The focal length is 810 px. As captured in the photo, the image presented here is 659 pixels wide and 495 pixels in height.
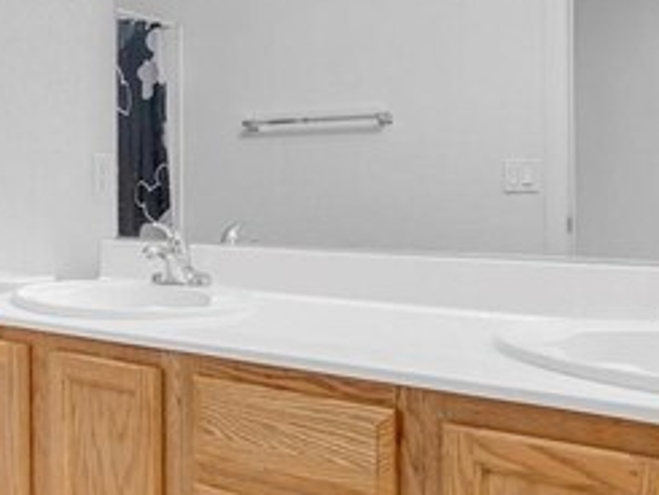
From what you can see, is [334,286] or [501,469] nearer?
[501,469]

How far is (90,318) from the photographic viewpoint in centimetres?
144

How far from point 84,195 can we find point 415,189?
0.91m

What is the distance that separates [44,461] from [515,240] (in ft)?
3.24

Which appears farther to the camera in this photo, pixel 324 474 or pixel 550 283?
pixel 550 283

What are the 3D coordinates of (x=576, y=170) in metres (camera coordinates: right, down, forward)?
(0.44, -0.14, 1.58)

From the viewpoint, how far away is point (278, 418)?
125 centimetres

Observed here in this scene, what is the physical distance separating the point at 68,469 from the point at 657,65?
4.16ft

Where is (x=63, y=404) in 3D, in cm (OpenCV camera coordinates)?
(-50, 29, 146)

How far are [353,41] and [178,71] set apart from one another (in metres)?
0.47

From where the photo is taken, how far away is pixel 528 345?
3.93 feet

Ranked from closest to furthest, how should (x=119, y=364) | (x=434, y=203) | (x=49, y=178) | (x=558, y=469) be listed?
(x=558, y=469), (x=119, y=364), (x=434, y=203), (x=49, y=178)

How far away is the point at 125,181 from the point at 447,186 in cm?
83

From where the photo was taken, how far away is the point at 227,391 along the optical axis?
1.29m

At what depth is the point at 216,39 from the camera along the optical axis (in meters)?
1.89

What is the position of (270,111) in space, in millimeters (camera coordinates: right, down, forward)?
(-143, -313, 1840)

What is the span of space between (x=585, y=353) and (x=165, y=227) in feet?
3.40

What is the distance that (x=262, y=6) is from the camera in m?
1.83

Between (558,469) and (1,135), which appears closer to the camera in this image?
(558,469)

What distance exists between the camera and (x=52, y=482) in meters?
1.48

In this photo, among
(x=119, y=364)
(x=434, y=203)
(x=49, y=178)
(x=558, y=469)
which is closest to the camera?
(x=558, y=469)

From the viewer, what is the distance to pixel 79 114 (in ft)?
6.78

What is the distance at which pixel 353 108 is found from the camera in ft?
5.71
